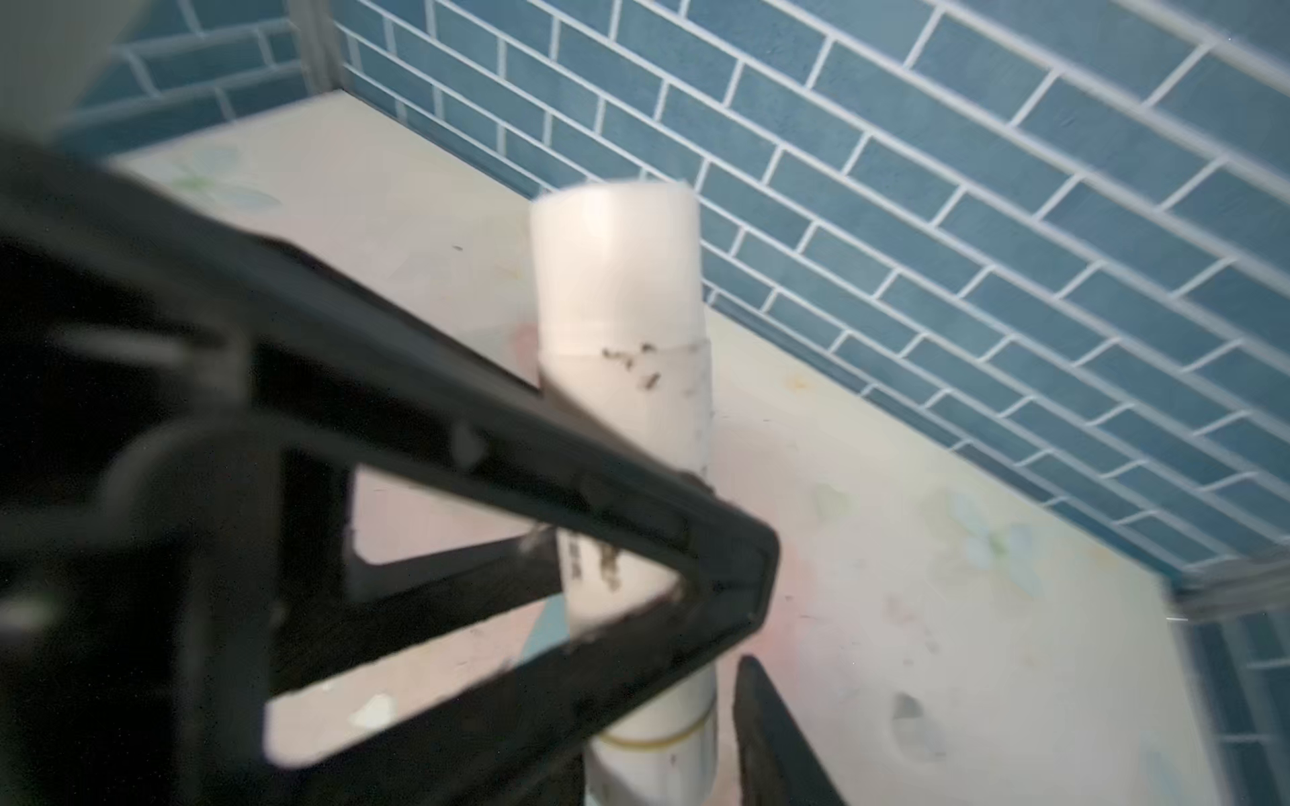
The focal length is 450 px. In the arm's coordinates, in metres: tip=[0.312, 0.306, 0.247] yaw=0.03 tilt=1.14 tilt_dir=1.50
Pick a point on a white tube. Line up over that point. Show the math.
White tube: pixel (625, 359)
Going straight down, the gripper lands at: (651, 682)
Gap right in the image ≈ -0.016 m
Gap up in the image ≈ 0.022 m
Image right, in the arm's axes = (cos(yaw), sin(yaw)) = (cos(0.03), sin(0.03)) = (1.000, 0.030)
Image up, in the arm's axes = (-sin(yaw), cos(yaw)) = (-0.030, 1.000)
Move = gap right × image right + gap up × image up = -0.016 × (1.000, 0.030) + 0.022 × (-0.030, 1.000) = (-0.017, 0.022) m
New position = tip + move = (0.312, 0.306) + (-0.017, 0.022) = (0.295, 0.328) m
Distance to move = √((-0.017)² + 0.022²) = 0.028 m
Lined up before moving (within 0.02 m)? 0.028 ≥ 0.02, so no
